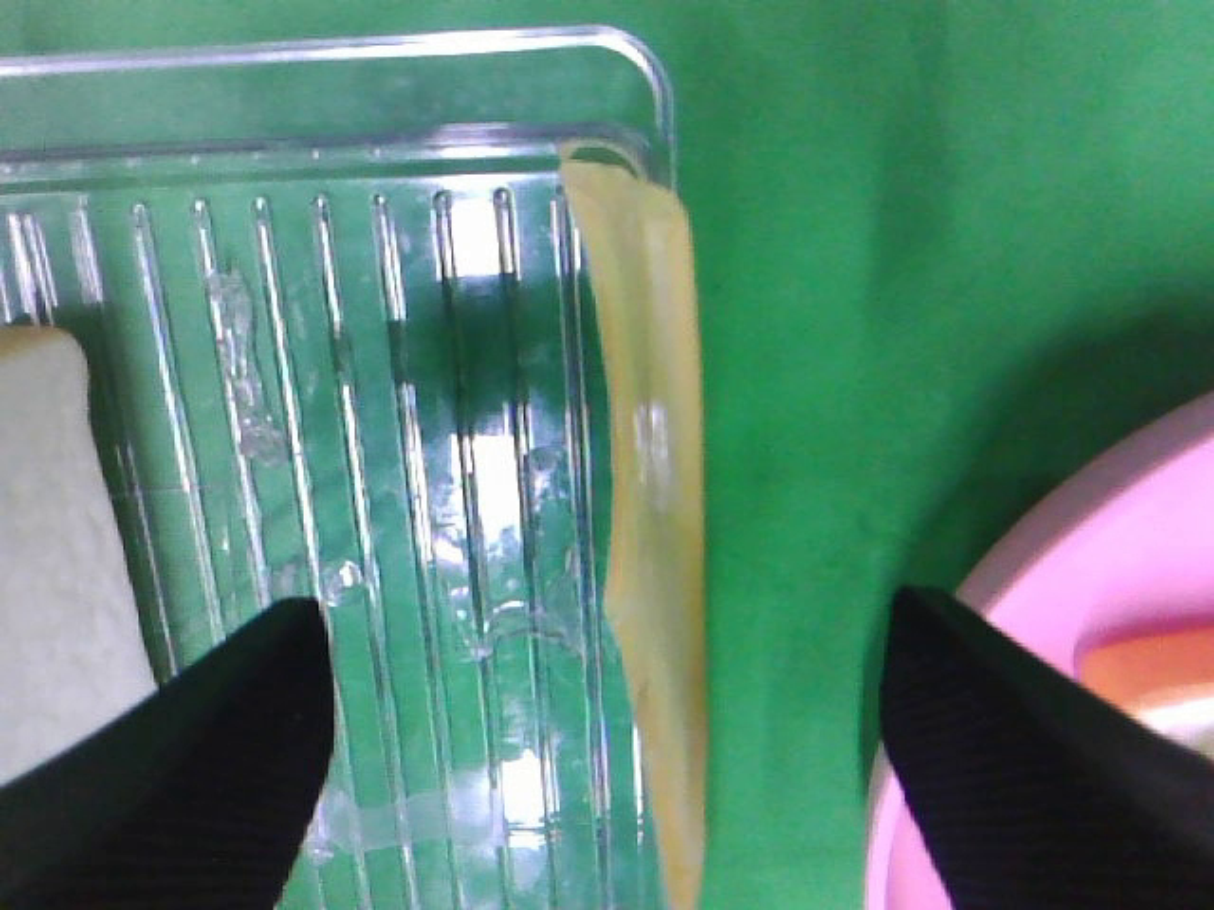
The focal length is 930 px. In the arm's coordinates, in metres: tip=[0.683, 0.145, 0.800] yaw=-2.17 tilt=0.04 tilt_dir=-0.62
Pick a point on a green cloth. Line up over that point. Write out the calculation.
Green cloth: at (951, 200)
Spot straight below the gripper: (597, 469)
Error right in the image ≈ 0.061 m
Error up in the image ≈ 0.053 m
Image right, in the arm's axes = (cos(yaw), sin(yaw)) = (cos(-2.17), sin(-2.17)) = (-0.564, -0.826)
Image up, in the arm's axes = (-sin(yaw), cos(yaw)) = (0.826, -0.564)
Move = error right × image right + error up × image up = 0.061 × (-0.564, -0.826) + 0.053 × (0.826, -0.564) = (0.009, -0.080) m
Goal = tip + move = (0.683, 0.145) + (0.009, -0.080) = (0.692, 0.065) m
Distance to move = √(0.009² + (-0.080)²) = 0.081 m
Lined up already (within 0.02 m)? 0.081 ≥ 0.02, so no
